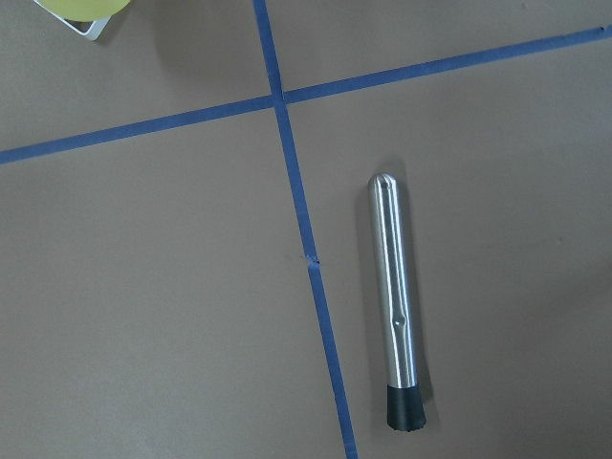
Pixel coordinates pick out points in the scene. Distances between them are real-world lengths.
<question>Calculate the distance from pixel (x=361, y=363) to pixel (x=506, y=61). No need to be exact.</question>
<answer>0.28 m.</answer>
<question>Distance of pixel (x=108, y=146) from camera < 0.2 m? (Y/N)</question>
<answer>N.</answer>
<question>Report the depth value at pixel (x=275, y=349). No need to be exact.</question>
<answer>0.38 m.</answer>
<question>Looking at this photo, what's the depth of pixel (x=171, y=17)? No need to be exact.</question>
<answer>0.35 m.</answer>
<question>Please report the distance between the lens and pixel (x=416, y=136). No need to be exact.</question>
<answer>0.36 m.</answer>
